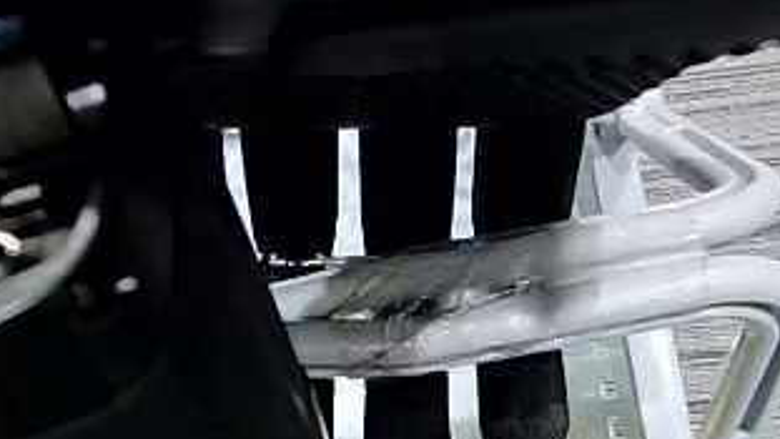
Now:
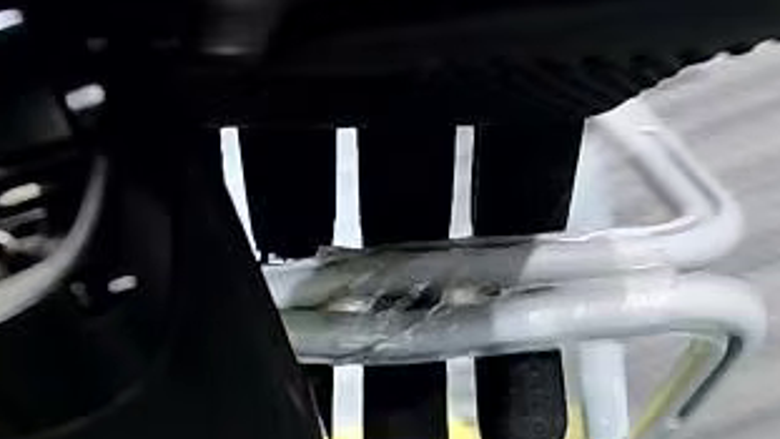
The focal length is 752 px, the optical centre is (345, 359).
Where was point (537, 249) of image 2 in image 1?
moved
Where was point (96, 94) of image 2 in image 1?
on the gripper
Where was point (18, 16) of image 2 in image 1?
on the gripper
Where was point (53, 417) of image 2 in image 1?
on the gripper
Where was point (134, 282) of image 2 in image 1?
on the gripper
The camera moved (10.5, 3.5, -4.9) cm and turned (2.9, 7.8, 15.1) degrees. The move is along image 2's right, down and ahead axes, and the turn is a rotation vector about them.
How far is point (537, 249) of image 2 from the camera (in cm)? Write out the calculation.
Same point in image 1: it moved, so can't triangulate
Estimated depth ≈ 11.1 cm
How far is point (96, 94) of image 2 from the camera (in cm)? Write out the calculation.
Same point in image 1: it moves with the camera, so can't triangulate
Estimated depth ≈ 5.7 cm
